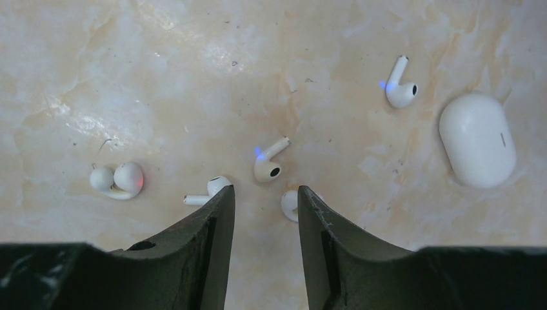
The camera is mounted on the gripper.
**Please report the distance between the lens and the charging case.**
17.1 cm

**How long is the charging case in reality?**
6.3 cm

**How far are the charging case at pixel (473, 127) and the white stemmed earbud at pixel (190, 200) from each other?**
18.2 cm

